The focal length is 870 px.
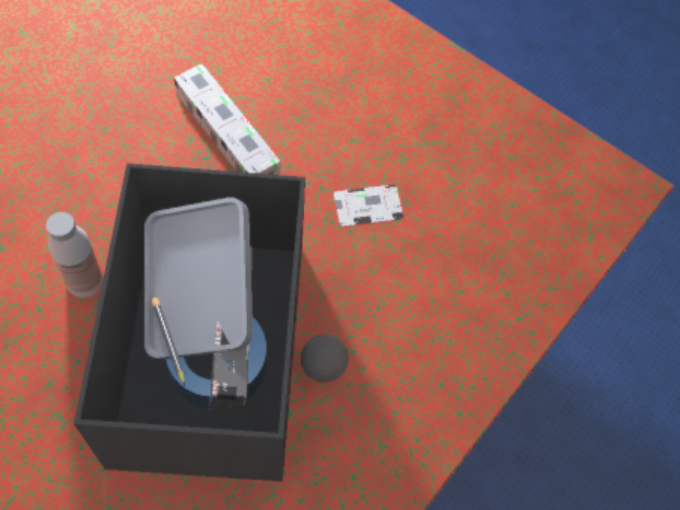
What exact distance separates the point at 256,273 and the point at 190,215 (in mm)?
164

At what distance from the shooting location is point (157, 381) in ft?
3.38

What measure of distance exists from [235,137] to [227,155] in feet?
0.09

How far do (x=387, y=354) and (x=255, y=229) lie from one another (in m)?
0.22

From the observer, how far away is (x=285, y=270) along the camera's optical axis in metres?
1.11

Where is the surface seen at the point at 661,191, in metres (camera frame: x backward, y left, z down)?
(-1.207, -0.443, -0.087)

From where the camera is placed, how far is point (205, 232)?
957mm

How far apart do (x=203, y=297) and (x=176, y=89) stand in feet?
1.32

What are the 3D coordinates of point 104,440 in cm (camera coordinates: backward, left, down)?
(-87.6, 23.6, 18.5)

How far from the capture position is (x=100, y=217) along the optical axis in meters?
1.14

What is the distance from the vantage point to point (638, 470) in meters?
1.76

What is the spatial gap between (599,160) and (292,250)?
455 mm

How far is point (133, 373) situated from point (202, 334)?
6.04 inches

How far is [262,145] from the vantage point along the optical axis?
116.0cm

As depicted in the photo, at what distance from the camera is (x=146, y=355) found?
1.05 metres

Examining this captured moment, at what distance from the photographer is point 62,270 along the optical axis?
101.9 centimetres

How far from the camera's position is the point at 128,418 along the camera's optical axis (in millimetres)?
1008

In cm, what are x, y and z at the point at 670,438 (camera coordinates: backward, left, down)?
(-179.3, -67.7, 37.6)
